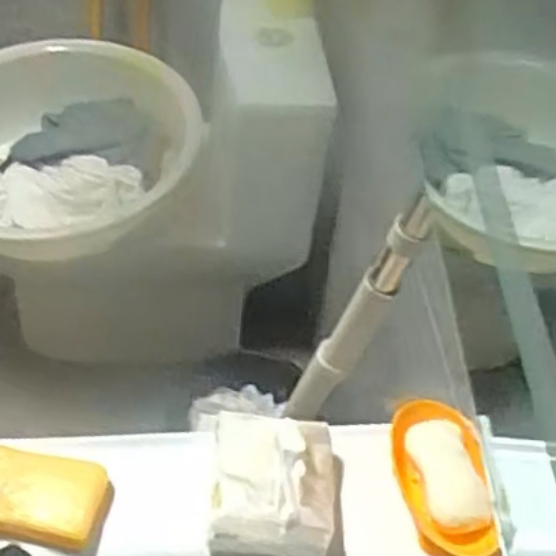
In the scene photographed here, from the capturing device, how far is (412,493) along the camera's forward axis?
66.6 centimetres

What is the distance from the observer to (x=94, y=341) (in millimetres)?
1707

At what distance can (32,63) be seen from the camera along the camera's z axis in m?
1.49

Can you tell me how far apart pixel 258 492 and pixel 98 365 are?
3.728 ft

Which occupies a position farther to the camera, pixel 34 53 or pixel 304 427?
pixel 34 53

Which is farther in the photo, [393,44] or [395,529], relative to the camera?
[393,44]

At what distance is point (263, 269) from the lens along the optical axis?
150.4cm

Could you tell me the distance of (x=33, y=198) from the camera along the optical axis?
1.33 meters

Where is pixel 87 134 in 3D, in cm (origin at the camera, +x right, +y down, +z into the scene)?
(-31.5, -23.8, 140.9)

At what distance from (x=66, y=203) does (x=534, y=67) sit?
0.79 m

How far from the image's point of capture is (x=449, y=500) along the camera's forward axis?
25.93 inches

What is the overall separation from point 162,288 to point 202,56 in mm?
432

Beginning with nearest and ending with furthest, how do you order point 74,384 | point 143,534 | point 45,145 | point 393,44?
point 143,534 < point 45,145 < point 393,44 < point 74,384

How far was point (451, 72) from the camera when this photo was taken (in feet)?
4.93

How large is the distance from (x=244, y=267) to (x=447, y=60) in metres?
0.51

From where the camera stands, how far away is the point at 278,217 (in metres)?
1.48

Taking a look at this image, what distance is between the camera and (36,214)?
1.32m

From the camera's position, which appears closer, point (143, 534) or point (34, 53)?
point (143, 534)

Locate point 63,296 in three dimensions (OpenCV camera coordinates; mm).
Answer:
(-430, 37, 1709)

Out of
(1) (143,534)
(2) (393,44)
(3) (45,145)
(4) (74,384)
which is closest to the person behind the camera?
(1) (143,534)

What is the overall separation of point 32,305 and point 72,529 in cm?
117.5

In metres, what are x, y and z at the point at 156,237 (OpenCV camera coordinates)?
(-0.211, -0.070, 1.476)

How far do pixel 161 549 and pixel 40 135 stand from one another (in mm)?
939
